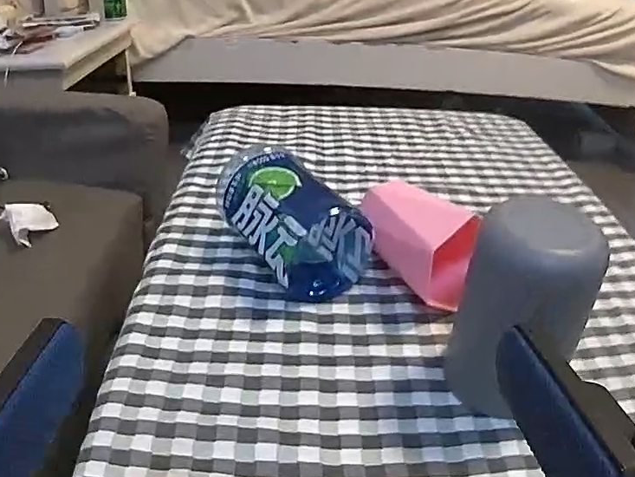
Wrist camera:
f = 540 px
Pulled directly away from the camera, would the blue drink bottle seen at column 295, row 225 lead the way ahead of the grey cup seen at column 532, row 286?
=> Yes.
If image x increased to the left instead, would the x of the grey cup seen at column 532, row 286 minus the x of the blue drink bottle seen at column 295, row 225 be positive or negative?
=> Negative.
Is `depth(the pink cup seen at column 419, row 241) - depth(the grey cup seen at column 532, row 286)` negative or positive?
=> Positive.
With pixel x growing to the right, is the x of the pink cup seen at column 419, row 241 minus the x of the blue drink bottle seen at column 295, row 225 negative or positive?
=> Positive.
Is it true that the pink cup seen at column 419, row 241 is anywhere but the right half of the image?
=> No.
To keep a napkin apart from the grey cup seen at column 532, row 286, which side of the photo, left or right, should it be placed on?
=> Left.
